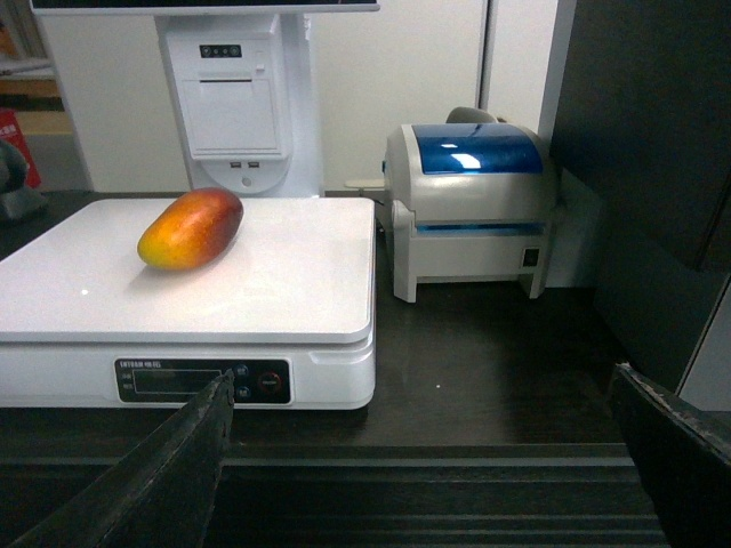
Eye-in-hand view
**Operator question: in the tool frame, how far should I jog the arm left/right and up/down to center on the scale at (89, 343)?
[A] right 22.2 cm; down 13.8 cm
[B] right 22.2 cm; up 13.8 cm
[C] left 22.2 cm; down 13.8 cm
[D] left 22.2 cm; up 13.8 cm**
[C] left 22.2 cm; down 13.8 cm

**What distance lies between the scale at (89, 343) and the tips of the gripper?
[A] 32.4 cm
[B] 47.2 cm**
[A] 32.4 cm

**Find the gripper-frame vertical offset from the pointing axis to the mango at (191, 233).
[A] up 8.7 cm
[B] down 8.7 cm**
[B] down 8.7 cm

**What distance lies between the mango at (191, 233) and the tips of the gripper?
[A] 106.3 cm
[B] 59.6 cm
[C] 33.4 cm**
[C] 33.4 cm

